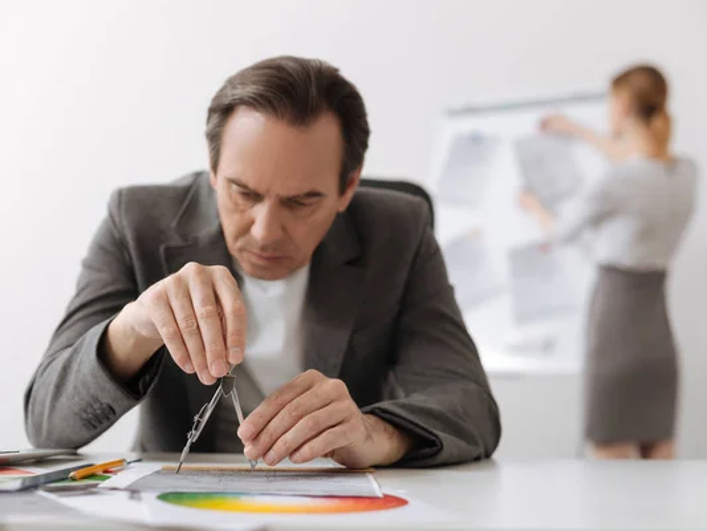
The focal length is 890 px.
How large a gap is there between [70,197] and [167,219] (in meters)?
2.34

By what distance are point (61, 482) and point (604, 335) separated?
6.81 feet

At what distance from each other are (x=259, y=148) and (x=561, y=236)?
5.97ft

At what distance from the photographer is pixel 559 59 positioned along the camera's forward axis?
11.1ft

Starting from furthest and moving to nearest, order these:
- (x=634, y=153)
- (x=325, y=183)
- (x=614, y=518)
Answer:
1. (x=634, y=153)
2. (x=325, y=183)
3. (x=614, y=518)

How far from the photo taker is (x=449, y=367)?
1250 millimetres

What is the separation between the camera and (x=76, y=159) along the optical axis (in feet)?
11.5

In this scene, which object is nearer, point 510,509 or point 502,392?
point 510,509

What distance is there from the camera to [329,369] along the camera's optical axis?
1298 millimetres

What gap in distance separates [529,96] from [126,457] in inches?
104

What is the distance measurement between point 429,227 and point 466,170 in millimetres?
1959

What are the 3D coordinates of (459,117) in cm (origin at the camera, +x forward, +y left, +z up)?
(341, -41, 57)

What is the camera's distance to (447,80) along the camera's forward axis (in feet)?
11.2

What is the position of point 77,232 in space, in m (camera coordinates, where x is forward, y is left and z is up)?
(3.48, 1.08, 0.13)

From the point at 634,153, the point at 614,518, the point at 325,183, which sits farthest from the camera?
the point at 634,153

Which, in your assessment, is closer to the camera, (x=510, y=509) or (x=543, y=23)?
(x=510, y=509)

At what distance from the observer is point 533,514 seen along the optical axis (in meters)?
0.64

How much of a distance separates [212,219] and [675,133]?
8.07 feet

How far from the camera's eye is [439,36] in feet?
11.2

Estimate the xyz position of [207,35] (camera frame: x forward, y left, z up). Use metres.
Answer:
(3.46, 0.57, 0.90)

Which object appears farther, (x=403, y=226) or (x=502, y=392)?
(x=502, y=392)

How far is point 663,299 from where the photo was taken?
261 cm

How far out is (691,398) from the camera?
3.25 metres
